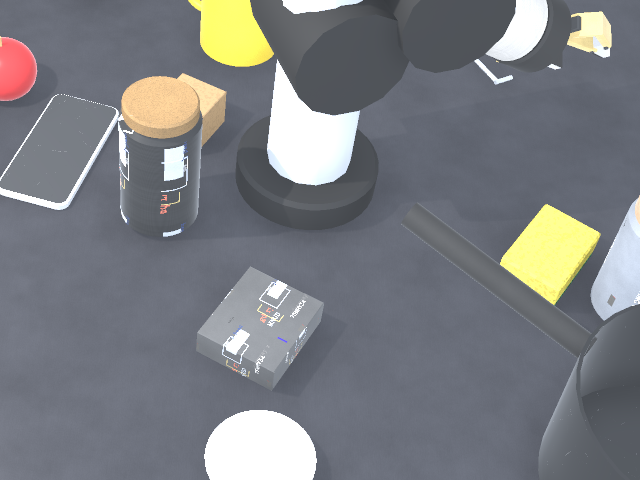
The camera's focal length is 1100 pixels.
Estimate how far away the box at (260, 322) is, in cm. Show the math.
Actual size ≈ 8.9 cm
Endpoints: (235, 371), (282, 282)
Size in the image = sqrt((282 - 235)^2 + (371 - 282)^2) = 101 px
Depth = focal length * actual size / size in the image = 1100 * 8.9 / 101 = 96.9 cm
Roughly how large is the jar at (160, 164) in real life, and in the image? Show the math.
Actual size ≈ 14.6 cm
Endpoints: (160, 76), (160, 236)
Size in the image = 236 - 76 = 160 px
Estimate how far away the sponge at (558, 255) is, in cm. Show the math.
Actual size ≈ 6.1 cm
Endpoints: (525, 230), (579, 271)
Size in the image = sqrt((579 - 525)^2 + (271 - 230)^2) = 68 px
Depth = focal length * actual size / size in the image = 1100 * 6.1 / 68 = 98.7 cm
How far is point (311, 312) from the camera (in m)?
0.92
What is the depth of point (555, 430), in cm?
84.0
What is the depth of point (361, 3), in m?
0.87
